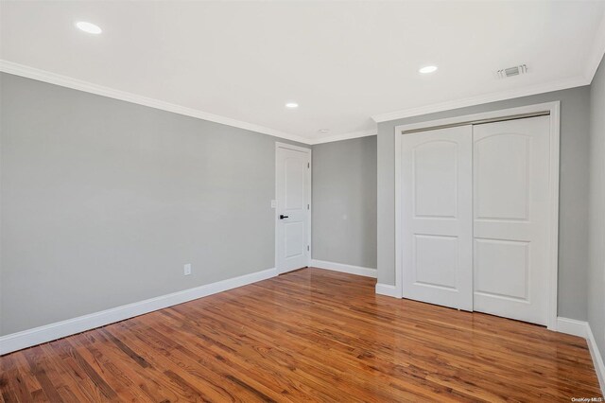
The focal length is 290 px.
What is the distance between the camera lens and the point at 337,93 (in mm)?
3109

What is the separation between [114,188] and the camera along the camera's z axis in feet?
10.1

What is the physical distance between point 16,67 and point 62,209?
1257 millimetres

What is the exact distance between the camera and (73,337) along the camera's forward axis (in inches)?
108

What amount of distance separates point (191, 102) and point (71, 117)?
1181 millimetres

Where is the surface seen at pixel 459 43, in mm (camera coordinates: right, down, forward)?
(1160, -1160, 2121)

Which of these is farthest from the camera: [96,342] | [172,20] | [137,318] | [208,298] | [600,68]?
[208,298]

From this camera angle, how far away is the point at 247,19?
1833 mm

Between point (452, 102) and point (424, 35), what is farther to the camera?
point (452, 102)

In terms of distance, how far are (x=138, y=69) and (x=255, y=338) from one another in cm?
266

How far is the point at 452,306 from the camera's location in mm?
3449

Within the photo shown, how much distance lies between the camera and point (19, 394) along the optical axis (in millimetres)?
1944

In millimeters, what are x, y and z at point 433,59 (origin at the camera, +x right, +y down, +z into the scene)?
(1071, -1163, 2354)

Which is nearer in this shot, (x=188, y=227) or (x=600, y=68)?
(x=600, y=68)

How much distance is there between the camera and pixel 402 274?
3.80 m

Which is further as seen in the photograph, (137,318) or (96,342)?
(137,318)

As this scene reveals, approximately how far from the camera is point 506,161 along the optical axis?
3.13 metres

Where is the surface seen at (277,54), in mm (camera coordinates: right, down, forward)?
(-198, -1159, 2270)

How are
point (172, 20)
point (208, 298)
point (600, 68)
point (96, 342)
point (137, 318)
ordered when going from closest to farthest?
point (172, 20), point (600, 68), point (96, 342), point (137, 318), point (208, 298)

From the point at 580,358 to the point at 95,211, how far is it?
4567 millimetres

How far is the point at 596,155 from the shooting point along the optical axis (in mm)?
2338

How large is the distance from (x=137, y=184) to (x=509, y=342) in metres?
4.06

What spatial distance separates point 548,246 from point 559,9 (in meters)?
2.18
